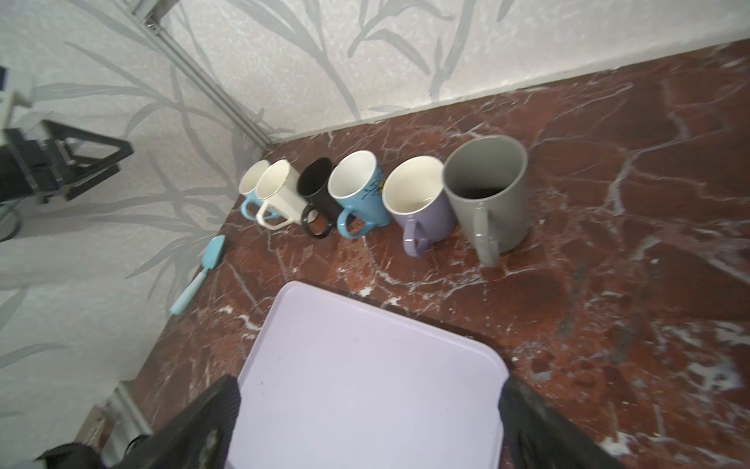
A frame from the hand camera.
If the photo is rotated 90 degrees clockwise, which ends up farther left: the lavender mug at pixel column 415, row 199 or the handle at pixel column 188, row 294?
Answer:
the handle
Sliding a ruler held flat across the picture from its bottom edge upward, which of the lavender mug at pixel column 415, row 199 or the handle does the ruler reach first?
Answer:
the handle
Raising the minimum range of a depth filter until one of the handle or the lavender mug at pixel column 415, row 199 is dropped, which goes first?
Answer:
the lavender mug
Hauling the handle over to the grey ceramic mug at pixel column 485, row 178, which side of the handle is the leading side, right or left?
Answer:
right
Suppose the robot spins its wrist half a turn around the camera's viewing axis. Would the handle then appear left or right of the lavender mug at pixel column 415, row 199?
Answer:
right
Using a depth slice that isolates whichever of the grey ceramic mug at pixel column 485, row 178 and the white mug at pixel column 277, row 194 is nearer, would the slice contain the white mug at pixel column 277, row 194?
Answer:
no
